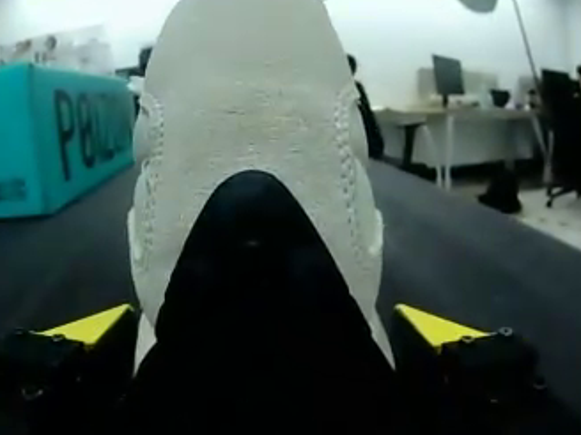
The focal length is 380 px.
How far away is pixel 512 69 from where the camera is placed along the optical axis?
349.2cm

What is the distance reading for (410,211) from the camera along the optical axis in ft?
0.972

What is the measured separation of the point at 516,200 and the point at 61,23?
421.3 cm

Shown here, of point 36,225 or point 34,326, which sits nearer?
point 34,326

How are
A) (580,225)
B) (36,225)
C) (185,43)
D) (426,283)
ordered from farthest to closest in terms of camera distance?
1. (580,225)
2. (36,225)
3. (426,283)
4. (185,43)

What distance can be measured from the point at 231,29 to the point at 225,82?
12 mm

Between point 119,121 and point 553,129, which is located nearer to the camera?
point 119,121

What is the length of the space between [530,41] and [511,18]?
0.394m

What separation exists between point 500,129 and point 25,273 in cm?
437.3

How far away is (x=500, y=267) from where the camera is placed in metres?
0.187

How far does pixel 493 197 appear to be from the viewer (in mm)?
2566

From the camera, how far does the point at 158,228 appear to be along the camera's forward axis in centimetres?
7.3

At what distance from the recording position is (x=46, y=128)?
0.318m

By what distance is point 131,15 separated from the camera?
109.02 inches

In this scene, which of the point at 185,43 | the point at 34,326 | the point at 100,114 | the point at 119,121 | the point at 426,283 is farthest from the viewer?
the point at 119,121

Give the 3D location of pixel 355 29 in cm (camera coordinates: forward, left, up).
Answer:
(312.5, -62.6, 173.1)

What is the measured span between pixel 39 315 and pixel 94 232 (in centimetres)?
13.4

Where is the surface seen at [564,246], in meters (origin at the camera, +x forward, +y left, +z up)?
(0.200, -0.182, -0.024)

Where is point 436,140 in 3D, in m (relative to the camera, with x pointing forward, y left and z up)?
(3.392, -1.430, 0.720)

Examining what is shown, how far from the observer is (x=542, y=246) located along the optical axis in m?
0.205

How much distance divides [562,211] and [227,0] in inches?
125.82

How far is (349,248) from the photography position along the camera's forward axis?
0.261 feet
